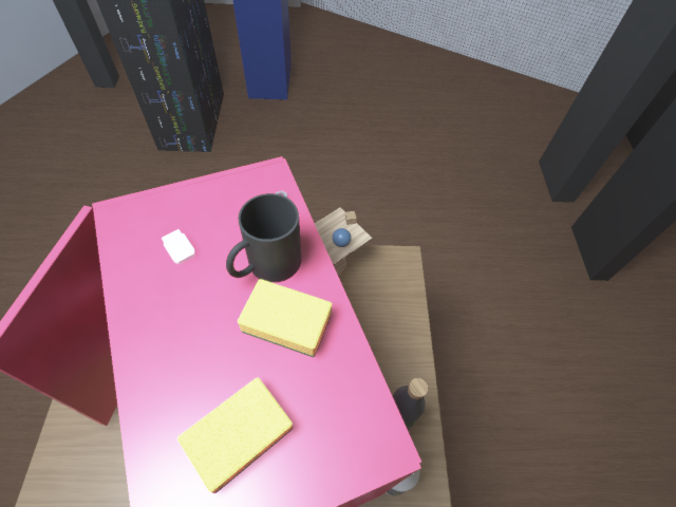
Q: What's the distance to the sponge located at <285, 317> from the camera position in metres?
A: 0.562 m
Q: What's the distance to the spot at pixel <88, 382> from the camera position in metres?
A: 0.780 m
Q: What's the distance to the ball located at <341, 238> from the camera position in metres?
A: 0.959 m
